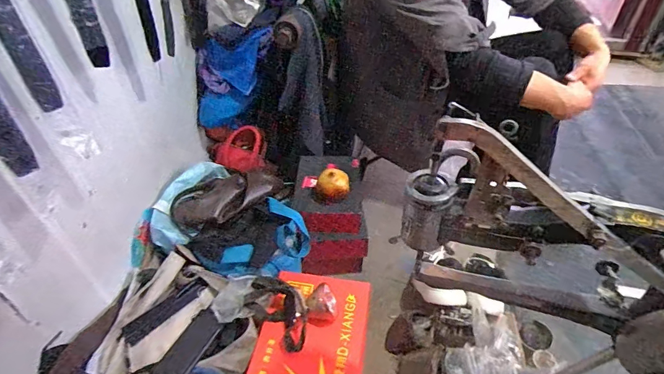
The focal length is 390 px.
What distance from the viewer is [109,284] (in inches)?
31.55

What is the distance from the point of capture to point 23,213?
541 mm

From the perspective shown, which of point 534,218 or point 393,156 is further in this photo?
point 393,156

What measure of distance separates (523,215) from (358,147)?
60.8 centimetres

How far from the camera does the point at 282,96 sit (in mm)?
966

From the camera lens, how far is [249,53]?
3.237 feet

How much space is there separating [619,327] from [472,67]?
535 millimetres

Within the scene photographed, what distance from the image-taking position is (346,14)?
984 millimetres

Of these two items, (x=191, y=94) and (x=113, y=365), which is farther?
(x=191, y=94)

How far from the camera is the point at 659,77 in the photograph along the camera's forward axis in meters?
1.69

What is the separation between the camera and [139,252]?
34.42 inches

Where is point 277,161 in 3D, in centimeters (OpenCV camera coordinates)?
(-14.5, -6.7, 105.7)

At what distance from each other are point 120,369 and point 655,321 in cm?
82.3

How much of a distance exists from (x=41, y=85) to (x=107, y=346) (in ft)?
1.55

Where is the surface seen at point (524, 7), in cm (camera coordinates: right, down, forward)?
(47.3, -43.9, 96.7)

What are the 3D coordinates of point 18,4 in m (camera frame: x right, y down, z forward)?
(-0.423, -0.246, 0.532)

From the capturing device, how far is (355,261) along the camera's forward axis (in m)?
0.97

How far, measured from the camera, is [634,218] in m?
0.41

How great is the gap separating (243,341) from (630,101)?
1.61 m

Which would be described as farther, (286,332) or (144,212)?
(144,212)

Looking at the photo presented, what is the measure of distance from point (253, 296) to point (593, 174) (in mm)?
1136

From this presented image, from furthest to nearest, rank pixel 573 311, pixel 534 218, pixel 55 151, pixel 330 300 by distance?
pixel 330 300
pixel 55 151
pixel 573 311
pixel 534 218

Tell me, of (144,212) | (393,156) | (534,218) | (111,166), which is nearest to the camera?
(534,218)
